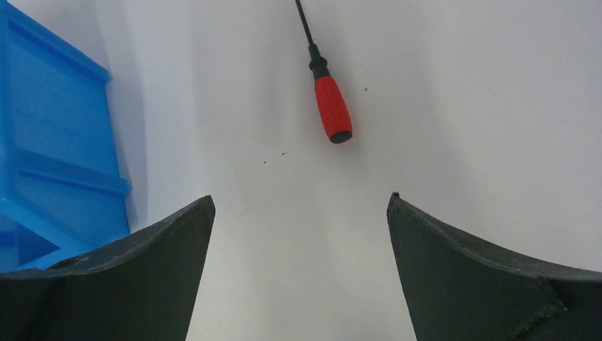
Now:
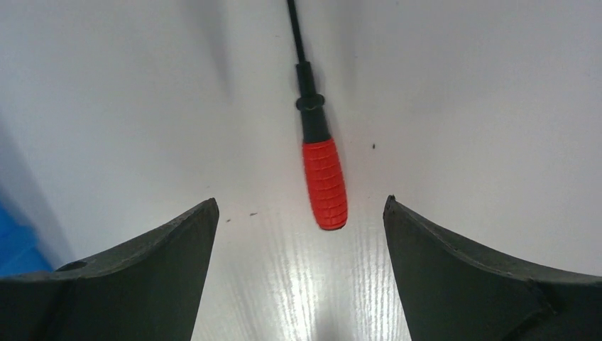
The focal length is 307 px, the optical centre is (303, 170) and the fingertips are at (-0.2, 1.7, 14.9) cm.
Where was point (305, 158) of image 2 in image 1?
[316, 91]
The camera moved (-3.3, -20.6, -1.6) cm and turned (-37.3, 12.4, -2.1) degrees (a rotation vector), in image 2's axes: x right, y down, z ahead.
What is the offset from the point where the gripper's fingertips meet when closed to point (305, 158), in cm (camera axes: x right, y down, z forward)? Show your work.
Same point in image 1: (316, 91)
Lens distortion: small
Corrected for the turn = (316, 91) rotated by (37.3, -12.4, 2.1) degrees = (244, -226)
Disparity in y = -226 − 158 = -384 px
Pixels from centre = -226 − 170 = -396 px
Depth = (focal length × move down − pixels from centre × move ahead) ÷ disparity = (307 × (-20.6) − (-396) × (-1.6)) ÷ (-384) = (-6324.2 − 633.6) ÷ (-384) = -6957.8 ÷ (-384) = 18.1 cm
Right of the camera = (x − centre x) × depth ÷ focal length = (305 − 303) × 18.1 ÷ 307 = 0.1 cm
Down from the camera = (y − centre y) × depth ÷ focal length = (158 − 170) × 18.1 ÷ 307 = -0.7 cm
From the fingertips = (right, down, depth) − fingertips = (0.1, -0.7, 18.1) − (-0.2, 1.7, 14.9) = (0.3, -2.4, 3.2) cm
Would the fingertips close on that exact spot? no
